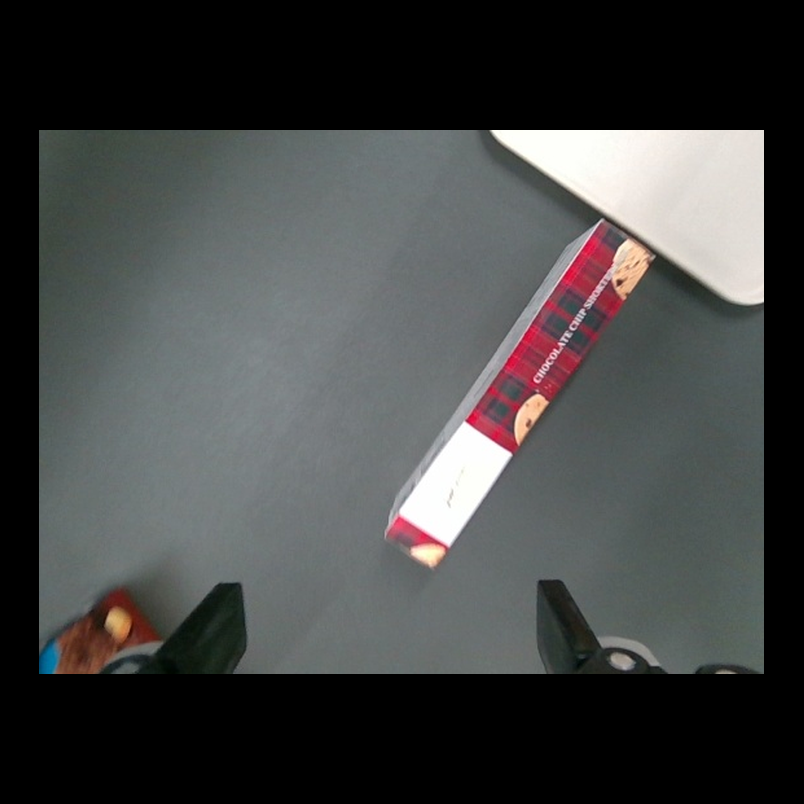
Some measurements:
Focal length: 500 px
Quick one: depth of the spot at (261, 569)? Approximately 42.4cm.
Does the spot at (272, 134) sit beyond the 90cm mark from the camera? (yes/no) No.
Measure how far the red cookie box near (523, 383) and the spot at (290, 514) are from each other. Approximately 22.5cm.
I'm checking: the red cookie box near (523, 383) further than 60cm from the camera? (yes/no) No.
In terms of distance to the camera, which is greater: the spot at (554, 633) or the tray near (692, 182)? The tray near (692, 182).
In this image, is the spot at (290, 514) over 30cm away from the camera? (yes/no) Yes.
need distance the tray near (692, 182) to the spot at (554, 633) Approximately 38.1cm.
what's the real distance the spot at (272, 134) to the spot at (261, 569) Approximately 34.4cm.
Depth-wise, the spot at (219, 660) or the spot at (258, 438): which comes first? The spot at (219, 660).
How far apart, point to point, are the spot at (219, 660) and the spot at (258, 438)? Approximately 29.1cm.
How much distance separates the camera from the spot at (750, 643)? Approximately 41.7cm.
